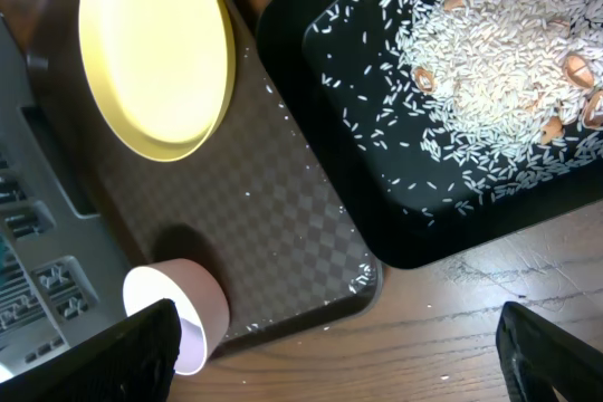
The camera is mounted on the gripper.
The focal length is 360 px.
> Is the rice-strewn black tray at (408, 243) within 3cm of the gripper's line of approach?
no
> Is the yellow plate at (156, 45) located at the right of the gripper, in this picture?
no
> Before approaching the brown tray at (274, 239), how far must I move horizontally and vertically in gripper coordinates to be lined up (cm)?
The gripper should go 5.4cm left and 9.3cm down.
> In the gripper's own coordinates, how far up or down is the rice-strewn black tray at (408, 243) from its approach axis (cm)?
Go 6.0cm down.
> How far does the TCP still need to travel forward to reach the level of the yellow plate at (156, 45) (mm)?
About 273mm along the axis.
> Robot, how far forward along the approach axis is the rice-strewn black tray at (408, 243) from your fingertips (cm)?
14.2cm or so.
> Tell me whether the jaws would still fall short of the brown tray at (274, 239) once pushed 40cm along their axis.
no
